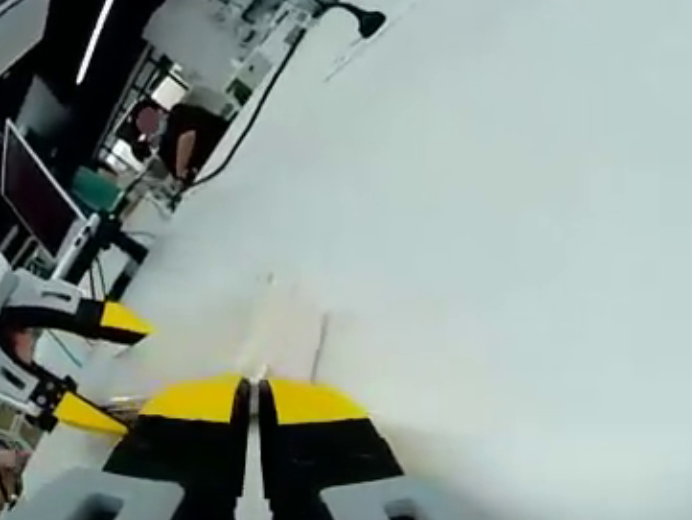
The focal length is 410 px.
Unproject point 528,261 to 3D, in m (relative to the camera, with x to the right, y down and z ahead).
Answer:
(0.045, 0.002, 0.093)

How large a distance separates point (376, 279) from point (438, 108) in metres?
0.086

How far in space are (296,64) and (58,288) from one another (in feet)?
1.719

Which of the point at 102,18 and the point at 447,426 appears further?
the point at 102,18

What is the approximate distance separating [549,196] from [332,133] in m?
0.186

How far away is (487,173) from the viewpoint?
123 millimetres

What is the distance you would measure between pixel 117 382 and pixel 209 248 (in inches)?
5.39

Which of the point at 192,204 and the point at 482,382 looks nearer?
the point at 482,382

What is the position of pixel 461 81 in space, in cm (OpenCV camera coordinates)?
(5.6, -7.7, 16.6)

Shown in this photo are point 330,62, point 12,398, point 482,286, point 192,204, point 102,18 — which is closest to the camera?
point 482,286

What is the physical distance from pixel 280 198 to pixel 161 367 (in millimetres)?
134

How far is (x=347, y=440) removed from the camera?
82mm

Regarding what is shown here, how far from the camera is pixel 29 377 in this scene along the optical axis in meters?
0.209

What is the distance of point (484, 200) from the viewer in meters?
0.117

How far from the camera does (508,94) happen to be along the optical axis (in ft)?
0.440

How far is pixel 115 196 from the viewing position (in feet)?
5.543

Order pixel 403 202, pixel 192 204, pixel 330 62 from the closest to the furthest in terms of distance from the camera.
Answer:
pixel 403 202 < pixel 330 62 < pixel 192 204

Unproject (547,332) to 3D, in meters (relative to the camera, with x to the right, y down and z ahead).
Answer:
(0.044, 0.017, 0.079)

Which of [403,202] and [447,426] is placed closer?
[447,426]

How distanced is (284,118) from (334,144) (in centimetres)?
19.0

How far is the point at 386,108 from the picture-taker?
0.214m

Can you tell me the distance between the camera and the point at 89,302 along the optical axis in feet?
0.844

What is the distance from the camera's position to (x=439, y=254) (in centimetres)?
12.0
